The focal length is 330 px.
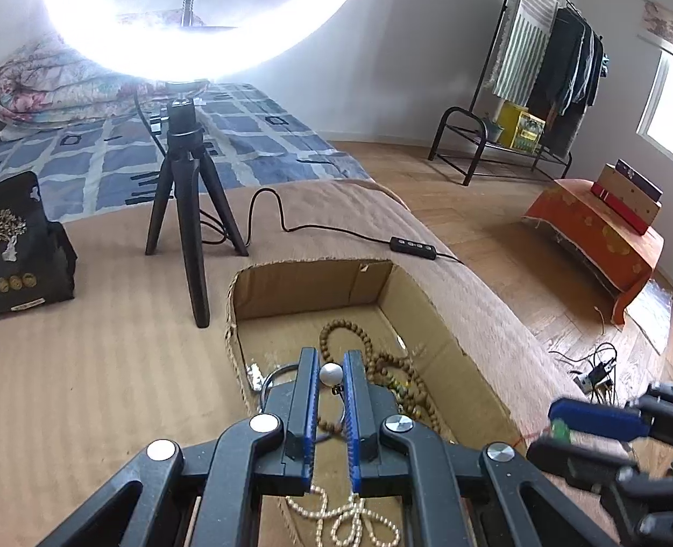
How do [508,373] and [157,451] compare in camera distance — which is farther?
[508,373]

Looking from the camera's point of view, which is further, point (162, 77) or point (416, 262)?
point (416, 262)

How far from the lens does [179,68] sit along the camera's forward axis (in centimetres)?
19.1

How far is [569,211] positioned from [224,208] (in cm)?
156.5

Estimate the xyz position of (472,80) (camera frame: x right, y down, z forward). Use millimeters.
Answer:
(945, -1327, 1866)

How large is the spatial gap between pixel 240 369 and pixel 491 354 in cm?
28.1

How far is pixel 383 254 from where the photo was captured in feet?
1.484

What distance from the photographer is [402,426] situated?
7.7 cm

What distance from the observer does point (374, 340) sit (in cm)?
31.9

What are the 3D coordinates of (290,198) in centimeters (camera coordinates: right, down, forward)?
(-7.0, -11.7, 50.2)

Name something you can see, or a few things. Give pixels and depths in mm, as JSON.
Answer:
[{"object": "white pearl", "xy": [328, 373], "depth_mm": 118}]

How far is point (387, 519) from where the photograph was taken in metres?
0.186

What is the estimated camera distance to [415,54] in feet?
5.198

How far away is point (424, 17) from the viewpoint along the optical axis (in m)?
1.425

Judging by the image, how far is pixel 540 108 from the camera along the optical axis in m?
1.798

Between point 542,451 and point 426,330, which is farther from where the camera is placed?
point 426,330

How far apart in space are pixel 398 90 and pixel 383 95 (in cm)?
10.6

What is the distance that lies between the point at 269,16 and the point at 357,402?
247 mm
